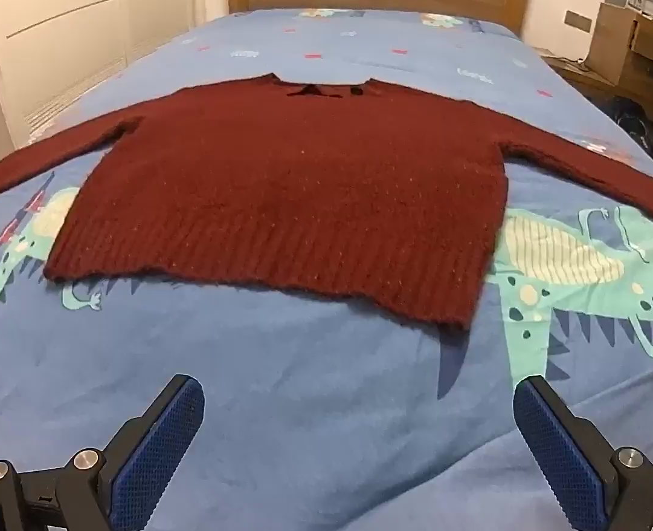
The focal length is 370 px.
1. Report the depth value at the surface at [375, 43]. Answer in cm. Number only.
92.5
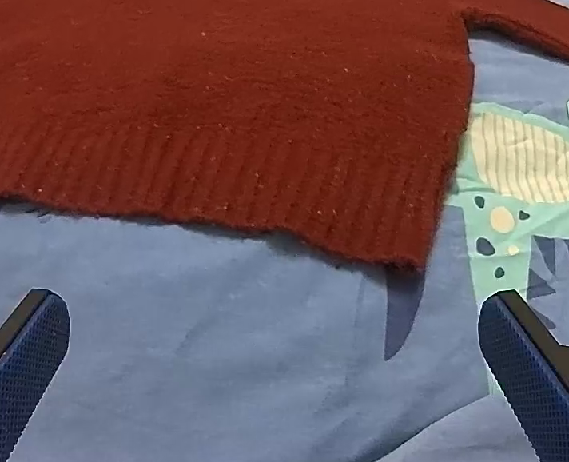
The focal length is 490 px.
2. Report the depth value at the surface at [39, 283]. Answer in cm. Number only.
26.7
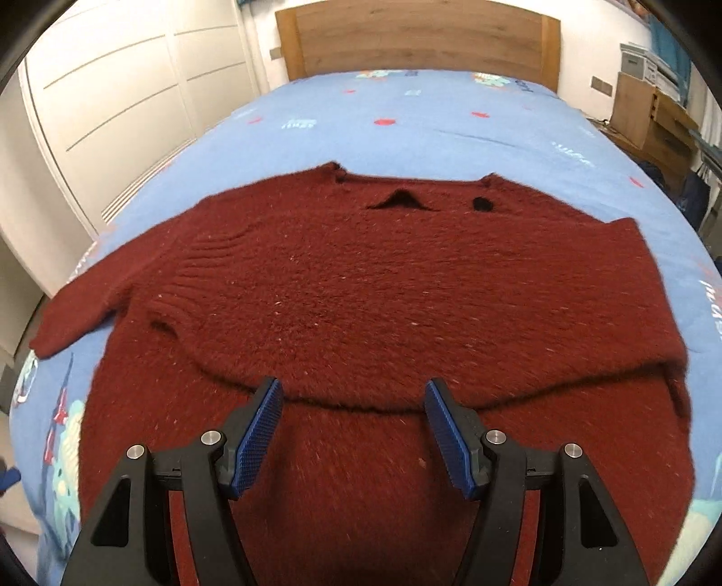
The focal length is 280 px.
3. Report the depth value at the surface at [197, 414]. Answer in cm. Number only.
14.6
